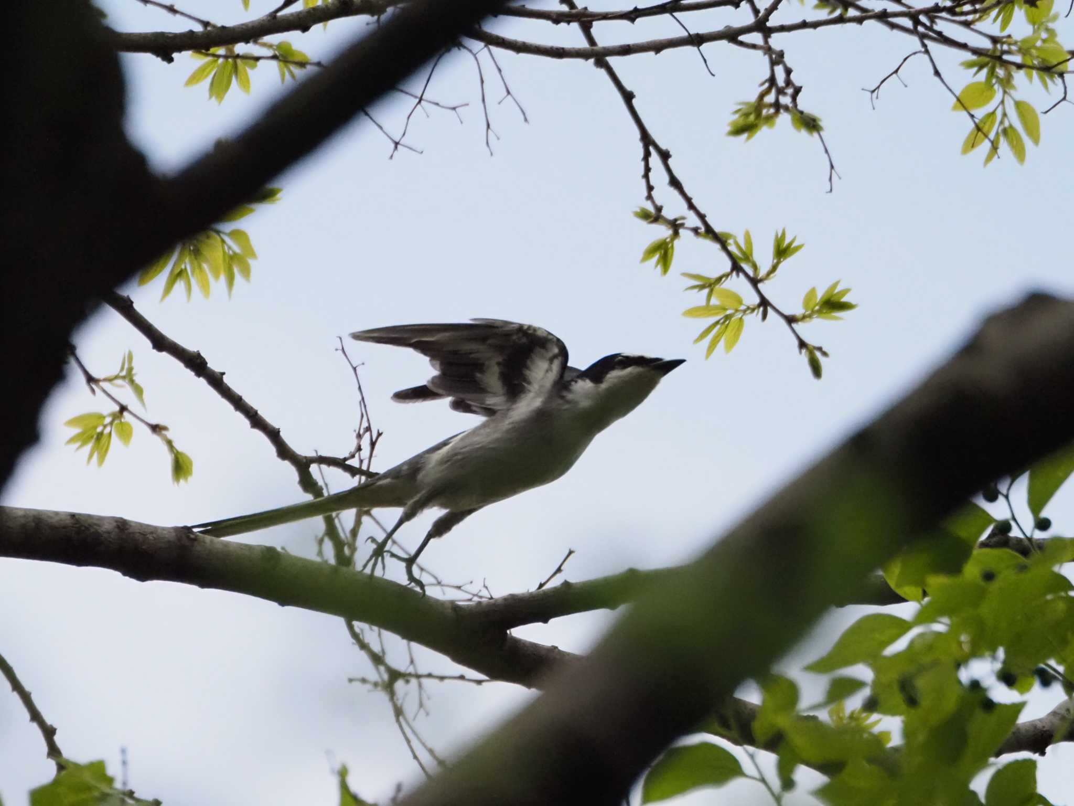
The real width of the bird at column 506, row 435 is roughly 0.068 m.
The longest visible dimension of the bird at column 506, row 435 is 0.188 m.
